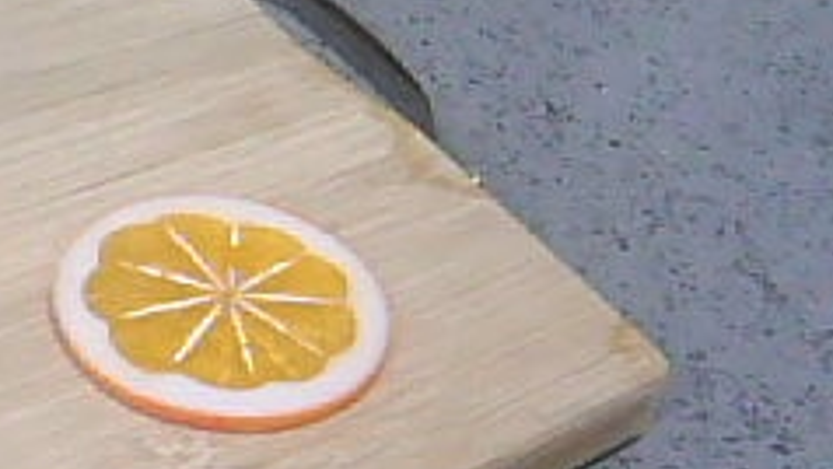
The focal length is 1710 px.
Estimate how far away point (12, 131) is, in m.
0.33
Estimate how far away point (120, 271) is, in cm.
30.0
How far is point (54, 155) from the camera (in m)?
0.33
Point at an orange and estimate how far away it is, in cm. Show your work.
Location: (215, 313)
Opposite edges: (54, 313), (386, 313)
Apparent span = 386 - 54 = 332 px
Actual span ~ 5.8 cm
Depth = focal length * actual span / apparent span = 1710 * 5.8 / 332 = 29.9 cm
